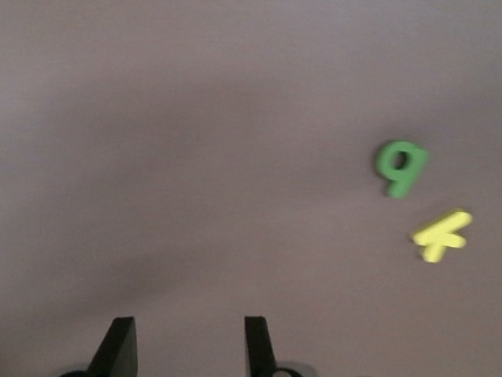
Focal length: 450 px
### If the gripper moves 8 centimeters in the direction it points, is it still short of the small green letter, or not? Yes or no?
Yes

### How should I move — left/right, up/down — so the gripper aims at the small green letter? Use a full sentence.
The lateral and vertical move bringing the gripper in line with the small green letter is 12.0 centimeters to the right and 5.3 centimeters up.

